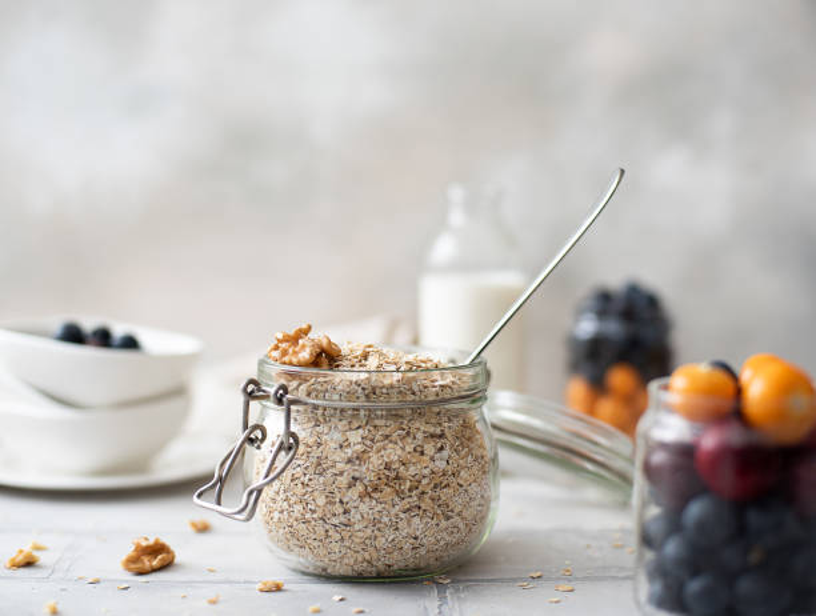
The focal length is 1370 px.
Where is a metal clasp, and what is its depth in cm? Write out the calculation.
Pixel: (255, 442)
Edge pixels: (224, 515), (284, 386)
Size in pixels = sqrt((284 - 224)^2 + (515 - 386)^2) = 142 px
Real size: about 6.0 cm
Distance from the camera = focal length * real size / size in pixels = 1370 * 6.0 / 142 = 57.9 cm
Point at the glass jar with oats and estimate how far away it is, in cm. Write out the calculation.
Pixel: (367, 458)
Edge pixels: (244, 434), (498, 484)
Size in pixels = sqrt((498 - 244)^2 + (484 - 434)^2) = 259 px
Real size: about 10.6 cm
Distance from the camera = focal length * real size / size in pixels = 1370 * 10.6 / 259 = 56.1 cm
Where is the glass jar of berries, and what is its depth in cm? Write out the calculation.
Pixel: (616, 355)
Edge pixels: (602, 420), (632, 283)
Size in pixels = sqrt((632 - 602)^2 + (420 - 283)^2) = 140 px
Real size: about 8.6 cm
Distance from the camera = focal length * real size / size in pixels = 1370 * 8.6 / 140 = 84.2 cm
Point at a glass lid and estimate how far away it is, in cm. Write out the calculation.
Pixel: (563, 439)
Edge pixels: (487, 403), (634, 472)
Size in pixels = sqrt((634 - 487)^2 + (472 - 403)^2) = 162 px
Real size: about 7.9 cm
Distance from the camera = focal length * real size / size in pixels = 1370 * 7.9 / 162 = 66.8 cm
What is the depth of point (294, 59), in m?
0.97
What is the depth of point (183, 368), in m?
0.74
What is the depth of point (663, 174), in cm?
97.5
